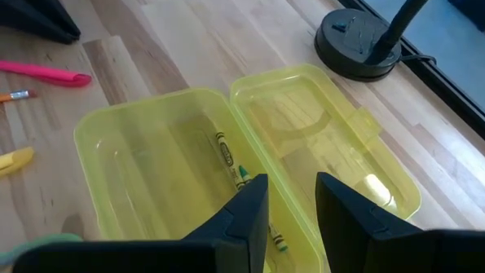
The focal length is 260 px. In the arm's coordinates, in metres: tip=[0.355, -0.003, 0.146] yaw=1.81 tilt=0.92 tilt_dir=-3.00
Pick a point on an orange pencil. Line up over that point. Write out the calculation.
Orange pencil: pixel (24, 94)
Where the gripper would land: (258, 246)
Gap right in the picture ≈ -0.250 m
Gap up in the picture ≈ 0.141 m
Picture right, in the arm's axes = (cos(yaw), sin(yaw)) = (cos(1.81), sin(1.81)) = (-0.237, 0.972)
Picture up, in the arm's axes = (-sin(yaw), cos(yaw)) = (-0.972, -0.237)
Move = gap right · picture right + gap up · picture up = -0.250 · (-0.237, 0.972) + 0.141 · (-0.972, -0.237) = (-0.078, -0.276) m
Goal = tip + move = (0.355, -0.003) + (-0.078, -0.276) = (0.277, -0.279) m
Distance to move = √((-0.078)² + (-0.276)²) = 0.287 m
Lined up before moving (within 0.02 m)? 0.287 ≥ 0.02, so no
